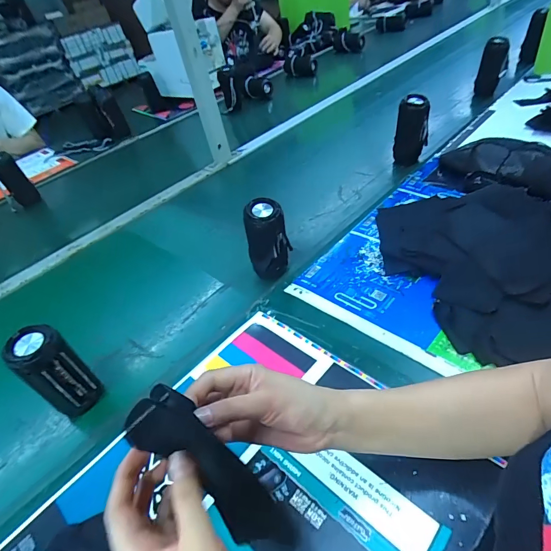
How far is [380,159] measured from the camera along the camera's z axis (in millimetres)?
896

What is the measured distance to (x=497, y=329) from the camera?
0.476m

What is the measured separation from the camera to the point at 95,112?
1224 millimetres

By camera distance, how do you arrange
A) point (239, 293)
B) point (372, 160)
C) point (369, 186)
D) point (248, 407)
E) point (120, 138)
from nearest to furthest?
1. point (248, 407)
2. point (239, 293)
3. point (369, 186)
4. point (372, 160)
5. point (120, 138)

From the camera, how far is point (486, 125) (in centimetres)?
89.5

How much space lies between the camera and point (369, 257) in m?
0.639

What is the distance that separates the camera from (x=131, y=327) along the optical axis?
0.632m

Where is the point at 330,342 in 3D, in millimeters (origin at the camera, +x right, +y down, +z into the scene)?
(80, 96, 519)

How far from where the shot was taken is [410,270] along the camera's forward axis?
58.2 centimetres

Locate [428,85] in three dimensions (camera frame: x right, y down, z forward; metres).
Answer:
(0.499, -0.619, 1.179)

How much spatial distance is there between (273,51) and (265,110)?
45.7 centimetres

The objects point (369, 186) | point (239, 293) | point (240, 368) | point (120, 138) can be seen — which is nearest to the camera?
point (240, 368)

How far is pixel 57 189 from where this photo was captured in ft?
3.555

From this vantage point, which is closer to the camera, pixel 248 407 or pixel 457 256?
pixel 248 407

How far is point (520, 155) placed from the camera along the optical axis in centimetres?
68.6

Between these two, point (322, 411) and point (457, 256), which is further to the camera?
point (457, 256)

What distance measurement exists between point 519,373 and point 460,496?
135 millimetres

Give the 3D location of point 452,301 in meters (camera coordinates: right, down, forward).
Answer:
(0.257, 0.038, 0.525)

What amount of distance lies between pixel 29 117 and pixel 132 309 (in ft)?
3.469

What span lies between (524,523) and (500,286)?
1.134ft

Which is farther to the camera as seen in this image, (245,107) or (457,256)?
(245,107)

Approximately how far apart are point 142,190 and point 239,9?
829mm

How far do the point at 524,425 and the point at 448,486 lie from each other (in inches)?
4.24
